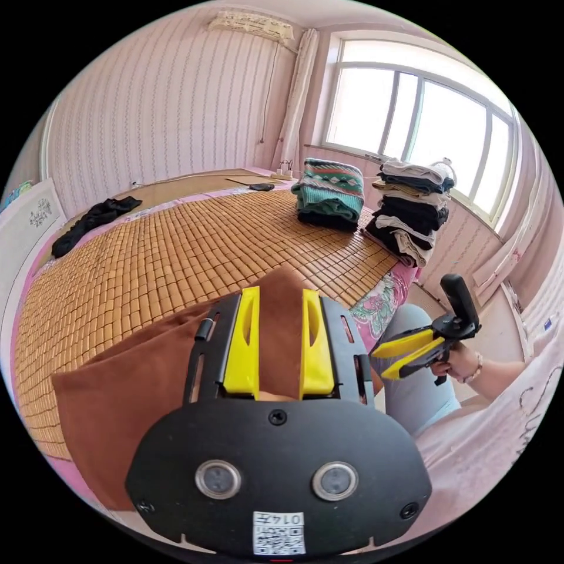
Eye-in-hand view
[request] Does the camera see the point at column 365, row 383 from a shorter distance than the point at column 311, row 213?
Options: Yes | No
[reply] Yes
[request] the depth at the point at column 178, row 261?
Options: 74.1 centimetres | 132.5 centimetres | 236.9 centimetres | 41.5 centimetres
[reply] 41.5 centimetres
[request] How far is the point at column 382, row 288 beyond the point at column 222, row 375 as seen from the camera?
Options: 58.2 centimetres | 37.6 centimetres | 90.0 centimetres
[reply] 37.6 centimetres
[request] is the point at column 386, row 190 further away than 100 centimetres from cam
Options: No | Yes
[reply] No
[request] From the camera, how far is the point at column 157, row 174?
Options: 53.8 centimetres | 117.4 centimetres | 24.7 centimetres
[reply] 117.4 centimetres
